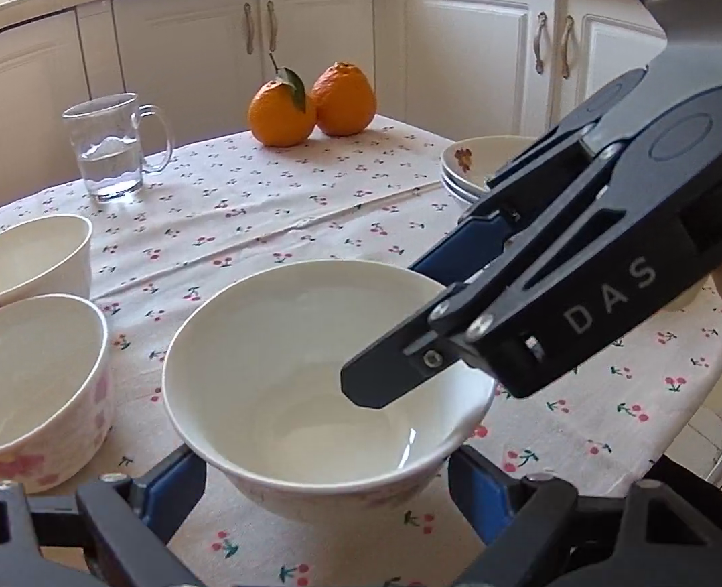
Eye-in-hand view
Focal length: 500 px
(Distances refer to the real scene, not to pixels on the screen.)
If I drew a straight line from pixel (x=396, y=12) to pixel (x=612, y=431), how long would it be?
136.6 cm

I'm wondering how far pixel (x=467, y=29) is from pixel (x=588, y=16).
34.3 cm

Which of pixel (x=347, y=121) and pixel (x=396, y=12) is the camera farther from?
pixel (x=396, y=12)

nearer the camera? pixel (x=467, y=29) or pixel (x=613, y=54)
pixel (x=613, y=54)

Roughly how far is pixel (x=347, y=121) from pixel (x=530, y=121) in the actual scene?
67.4 cm

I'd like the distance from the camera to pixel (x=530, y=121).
107.3 cm

